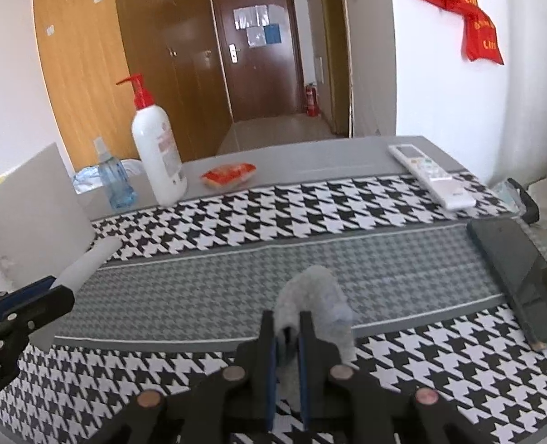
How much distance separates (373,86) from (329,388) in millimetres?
1662

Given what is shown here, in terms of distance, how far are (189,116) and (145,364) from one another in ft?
7.114

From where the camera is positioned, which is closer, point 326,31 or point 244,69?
point 326,31

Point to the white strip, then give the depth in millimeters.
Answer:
[89,265], 164 millimeters

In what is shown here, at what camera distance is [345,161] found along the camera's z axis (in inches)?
16.86

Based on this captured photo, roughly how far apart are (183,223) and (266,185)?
0.411 ft

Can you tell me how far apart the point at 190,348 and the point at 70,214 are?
265mm

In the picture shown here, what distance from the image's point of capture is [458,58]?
0.953 meters

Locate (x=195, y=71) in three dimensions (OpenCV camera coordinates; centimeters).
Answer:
(-71.9, -139.2, 221.3)

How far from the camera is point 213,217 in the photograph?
346 mm

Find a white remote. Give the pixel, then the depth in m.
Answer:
[431,175], 0.324 m

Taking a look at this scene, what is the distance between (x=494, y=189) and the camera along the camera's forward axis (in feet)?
4.118

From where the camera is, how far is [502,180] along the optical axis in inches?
51.83

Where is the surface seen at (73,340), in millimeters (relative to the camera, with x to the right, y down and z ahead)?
(-207, 114, 210)

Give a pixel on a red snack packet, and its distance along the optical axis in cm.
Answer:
(229,175), 38.8 cm

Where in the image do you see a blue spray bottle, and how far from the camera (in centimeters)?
(113, 184), 40.1 centimeters

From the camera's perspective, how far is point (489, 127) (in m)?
1.136

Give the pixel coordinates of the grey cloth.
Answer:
(322,297)

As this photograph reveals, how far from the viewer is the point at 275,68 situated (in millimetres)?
3312

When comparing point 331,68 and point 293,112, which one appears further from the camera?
point 293,112

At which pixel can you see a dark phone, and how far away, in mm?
(521,279), 174 mm

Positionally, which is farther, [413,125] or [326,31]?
[326,31]

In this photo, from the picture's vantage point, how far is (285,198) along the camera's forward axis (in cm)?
35.7
